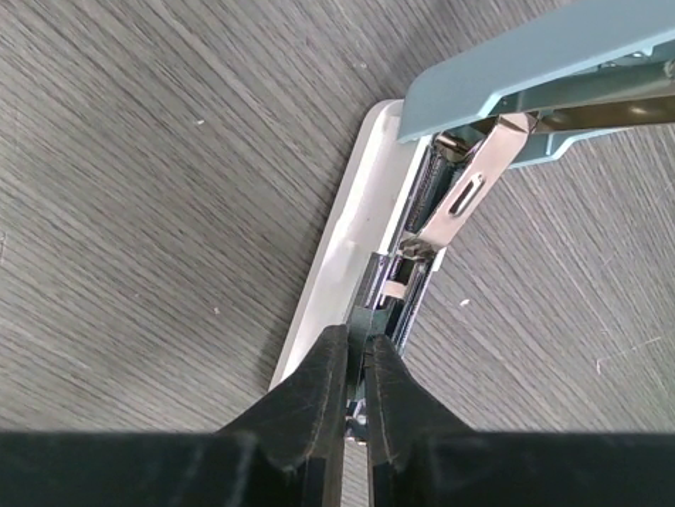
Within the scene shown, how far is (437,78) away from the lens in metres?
0.134

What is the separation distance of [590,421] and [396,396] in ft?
0.693

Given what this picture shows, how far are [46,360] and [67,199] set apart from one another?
0.043 m

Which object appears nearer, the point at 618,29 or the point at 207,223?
the point at 618,29

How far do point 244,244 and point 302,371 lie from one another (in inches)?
2.40

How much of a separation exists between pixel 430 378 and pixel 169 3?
5.89 inches

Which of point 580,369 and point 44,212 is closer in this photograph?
point 44,212

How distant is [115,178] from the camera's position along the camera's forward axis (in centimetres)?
14.2

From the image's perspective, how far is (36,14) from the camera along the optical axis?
126 millimetres

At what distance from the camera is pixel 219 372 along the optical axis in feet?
0.559

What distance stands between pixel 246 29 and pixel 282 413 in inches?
3.98

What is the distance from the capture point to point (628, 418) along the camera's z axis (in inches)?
10.92

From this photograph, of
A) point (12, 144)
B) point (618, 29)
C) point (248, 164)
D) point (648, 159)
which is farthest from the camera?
point (648, 159)

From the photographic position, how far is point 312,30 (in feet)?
0.496

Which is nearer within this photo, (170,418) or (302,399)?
(302,399)

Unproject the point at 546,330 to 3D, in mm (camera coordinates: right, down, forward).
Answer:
(88, 32, 228)

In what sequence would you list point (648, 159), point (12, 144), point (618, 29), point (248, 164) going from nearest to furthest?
point (618, 29)
point (12, 144)
point (248, 164)
point (648, 159)

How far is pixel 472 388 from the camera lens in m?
0.220

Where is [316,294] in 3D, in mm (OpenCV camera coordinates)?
(-6, 12, 164)

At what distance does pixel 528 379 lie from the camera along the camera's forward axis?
0.233 m

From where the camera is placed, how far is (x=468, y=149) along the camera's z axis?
0.451 ft

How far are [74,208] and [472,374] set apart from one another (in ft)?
0.504

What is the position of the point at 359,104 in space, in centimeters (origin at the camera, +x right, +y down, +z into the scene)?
(0.7, -4.3, 16.3)
